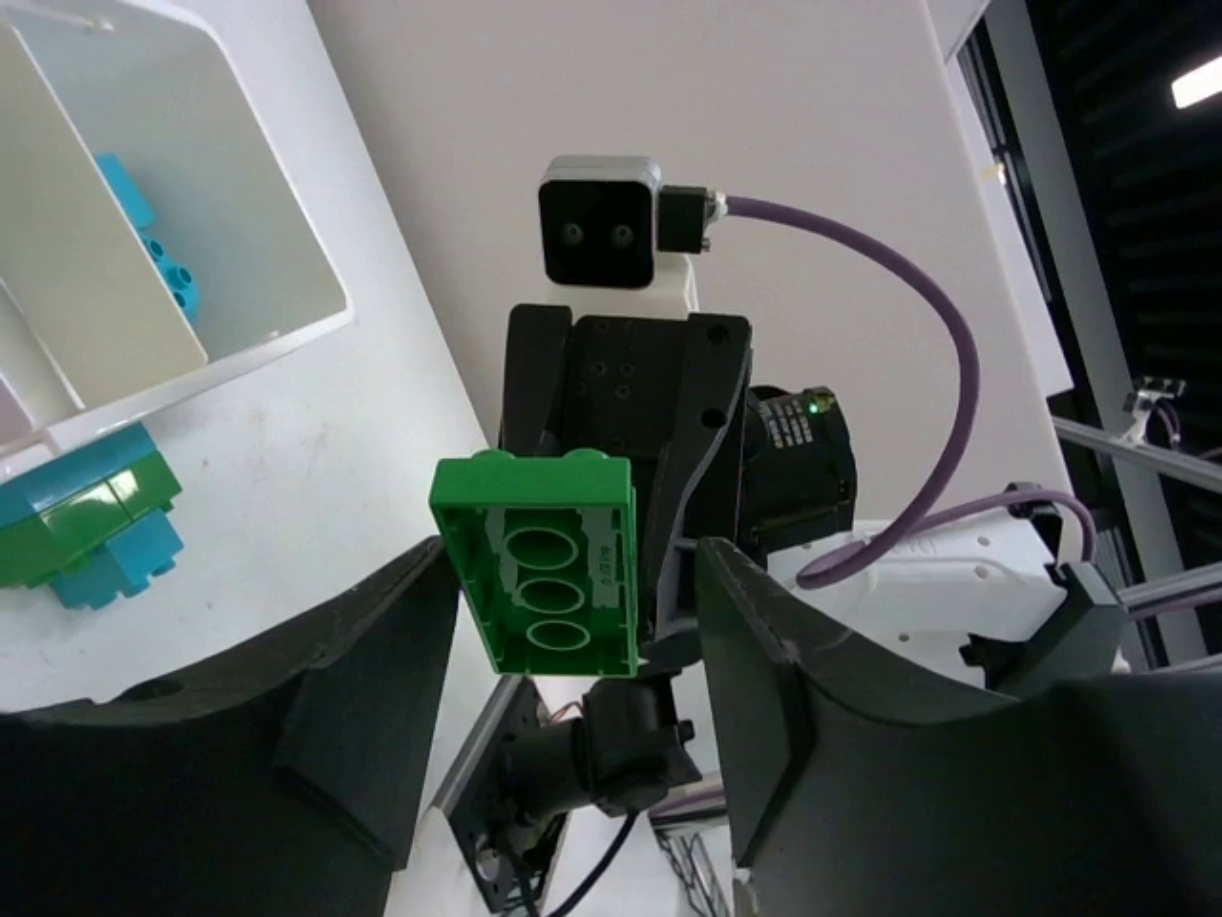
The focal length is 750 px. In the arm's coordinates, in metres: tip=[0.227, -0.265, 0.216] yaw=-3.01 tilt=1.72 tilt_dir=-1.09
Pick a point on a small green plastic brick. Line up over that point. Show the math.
Small green plastic brick: pixel (537, 530)
Spot straight below the gripper: (551, 563)
Gap right in the picture: about -0.014 m
Gap up in the picture: about -0.010 m (measured in the arm's xy plane; from this camera angle, the point appears above the landing spot)
Picture right, in the arm's axes = (cos(yaw), sin(yaw)) = (cos(-3.01), sin(-3.01)) = (-0.991, -0.131)
Picture up, in the arm's axes = (-sin(yaw), cos(yaw)) = (0.131, -0.991)
Move = gap right * picture right + gap up * picture up = -0.014 * (-0.991, -0.131) + (-0.010) * (0.131, -0.991) = (0.013, 0.012) m
Target = tip + move = (0.227, -0.265) + (0.013, 0.012) = (0.240, -0.253) m
Distance to move = sqrt(0.013^2 + 0.012^2) = 0.018 m
Already lined up (within 0.02 m)? 0.018 < 0.02, so yes
